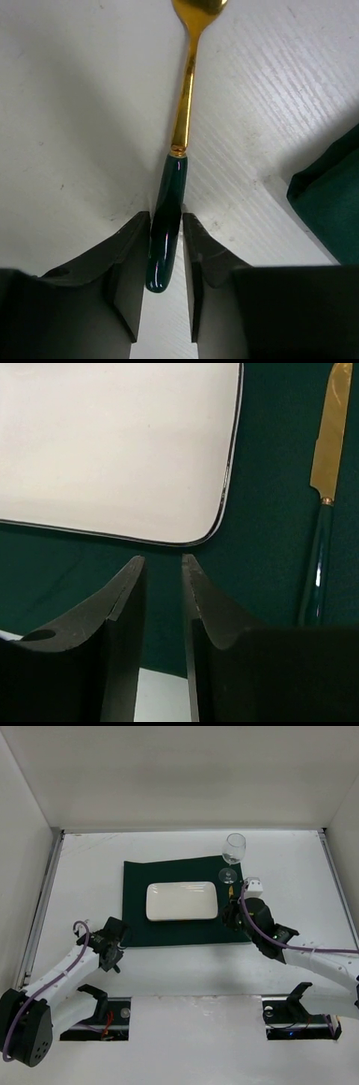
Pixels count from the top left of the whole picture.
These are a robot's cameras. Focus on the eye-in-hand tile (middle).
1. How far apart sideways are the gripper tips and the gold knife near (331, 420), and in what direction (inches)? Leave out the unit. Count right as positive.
+4.2
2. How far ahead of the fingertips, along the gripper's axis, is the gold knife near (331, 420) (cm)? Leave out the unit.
12.0
